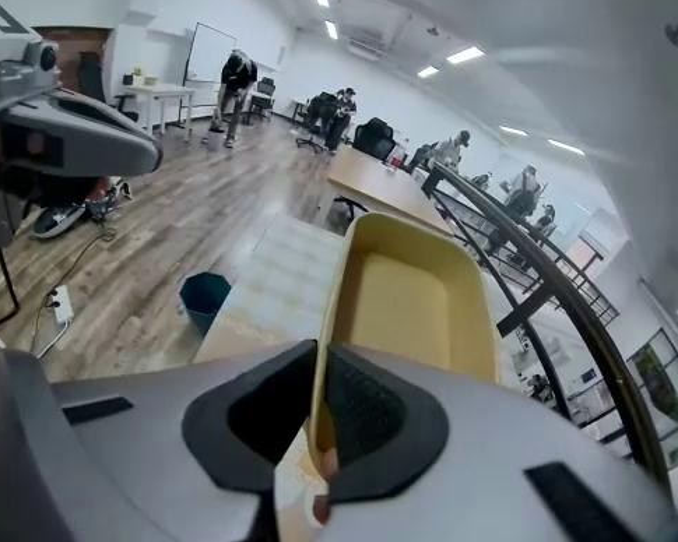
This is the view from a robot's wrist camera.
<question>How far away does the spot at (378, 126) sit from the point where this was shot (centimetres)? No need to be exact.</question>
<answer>219 centimetres</answer>
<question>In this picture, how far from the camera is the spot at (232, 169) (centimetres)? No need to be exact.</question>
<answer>220 centimetres</answer>
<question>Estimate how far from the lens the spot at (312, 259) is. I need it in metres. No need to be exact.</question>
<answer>0.52 metres</answer>
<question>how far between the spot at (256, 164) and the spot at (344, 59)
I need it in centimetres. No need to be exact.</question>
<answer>504 centimetres</answer>
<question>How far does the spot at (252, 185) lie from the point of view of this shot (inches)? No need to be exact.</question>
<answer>83 inches</answer>
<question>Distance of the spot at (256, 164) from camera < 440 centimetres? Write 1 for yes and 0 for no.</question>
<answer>1</answer>
